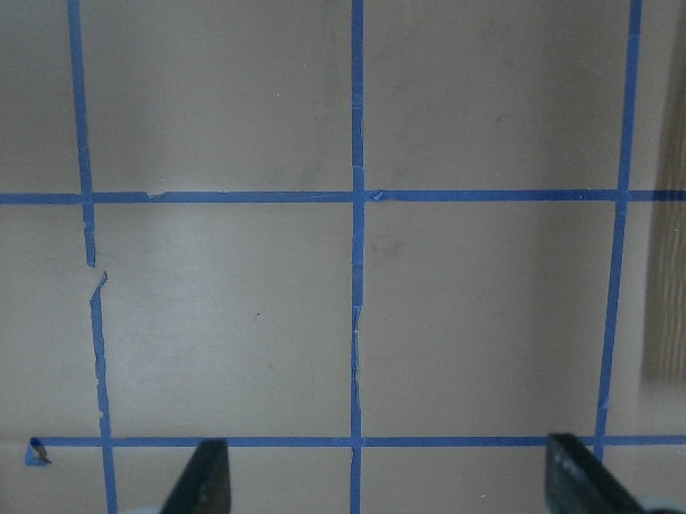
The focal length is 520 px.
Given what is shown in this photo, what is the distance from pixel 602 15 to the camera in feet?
1.45

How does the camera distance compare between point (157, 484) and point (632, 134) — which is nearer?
point (632, 134)

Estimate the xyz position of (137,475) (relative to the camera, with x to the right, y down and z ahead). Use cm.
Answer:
(-20.6, 21.9, 52.1)

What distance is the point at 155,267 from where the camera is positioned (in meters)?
0.48

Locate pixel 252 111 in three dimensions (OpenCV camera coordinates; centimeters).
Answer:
(-7.9, -12.8, 45.9)

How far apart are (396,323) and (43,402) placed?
0.35 m

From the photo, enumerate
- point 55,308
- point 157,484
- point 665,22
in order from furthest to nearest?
point 157,484
point 55,308
point 665,22

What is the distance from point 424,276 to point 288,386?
0.553 ft

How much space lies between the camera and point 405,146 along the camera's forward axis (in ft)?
1.52

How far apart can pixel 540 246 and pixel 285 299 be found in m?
0.24

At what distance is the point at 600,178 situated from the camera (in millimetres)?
467

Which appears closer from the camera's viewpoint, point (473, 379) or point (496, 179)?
point (496, 179)

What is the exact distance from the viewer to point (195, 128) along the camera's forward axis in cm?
46.2

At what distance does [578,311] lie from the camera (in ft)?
1.60

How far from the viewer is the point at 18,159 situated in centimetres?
46.8

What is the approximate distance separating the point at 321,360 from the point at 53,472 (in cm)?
29.5

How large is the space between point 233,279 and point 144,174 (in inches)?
4.86

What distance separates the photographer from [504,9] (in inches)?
17.43

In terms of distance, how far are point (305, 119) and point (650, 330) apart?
378 mm

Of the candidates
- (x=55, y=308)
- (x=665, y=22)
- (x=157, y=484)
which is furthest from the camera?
(x=157, y=484)

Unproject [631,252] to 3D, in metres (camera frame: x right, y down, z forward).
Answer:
(0.266, -0.004, 0.479)

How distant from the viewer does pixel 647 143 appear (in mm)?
461
